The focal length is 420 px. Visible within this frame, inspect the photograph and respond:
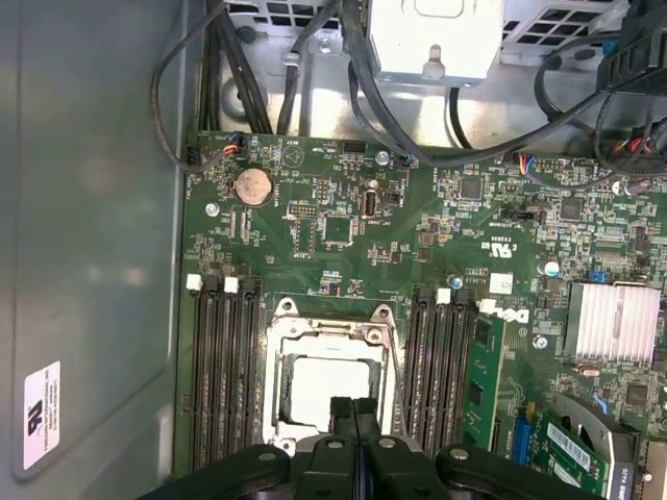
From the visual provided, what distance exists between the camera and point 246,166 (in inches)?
9.22

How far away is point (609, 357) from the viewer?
0.758ft

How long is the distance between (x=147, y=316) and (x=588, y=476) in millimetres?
218

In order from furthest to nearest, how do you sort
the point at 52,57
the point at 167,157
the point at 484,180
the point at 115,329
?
1. the point at 484,180
2. the point at 167,157
3. the point at 115,329
4. the point at 52,57

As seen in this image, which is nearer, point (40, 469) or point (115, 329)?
point (40, 469)

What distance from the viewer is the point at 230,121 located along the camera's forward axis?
0.248 m

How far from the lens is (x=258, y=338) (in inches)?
9.47

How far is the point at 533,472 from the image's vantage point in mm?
97

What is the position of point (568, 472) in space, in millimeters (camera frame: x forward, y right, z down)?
(195, 113, 104)

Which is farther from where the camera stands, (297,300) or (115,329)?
(297,300)

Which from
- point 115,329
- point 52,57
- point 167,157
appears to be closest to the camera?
point 52,57

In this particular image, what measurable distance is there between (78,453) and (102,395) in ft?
0.073

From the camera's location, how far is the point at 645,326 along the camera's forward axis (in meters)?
0.229

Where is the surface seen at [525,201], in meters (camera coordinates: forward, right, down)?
(0.235, 0.111, -0.030)

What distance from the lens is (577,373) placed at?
0.792 ft

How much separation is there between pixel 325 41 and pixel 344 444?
21.7 cm

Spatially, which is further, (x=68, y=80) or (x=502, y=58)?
(x=502, y=58)

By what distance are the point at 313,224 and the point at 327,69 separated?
93 mm

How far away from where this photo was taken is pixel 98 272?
0.159m

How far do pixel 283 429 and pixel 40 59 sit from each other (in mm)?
205

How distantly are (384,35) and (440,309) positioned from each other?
0.146 m

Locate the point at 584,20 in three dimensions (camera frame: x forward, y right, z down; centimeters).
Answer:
(20.5, 12.7, -11.8)

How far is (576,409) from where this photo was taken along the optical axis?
19.9cm
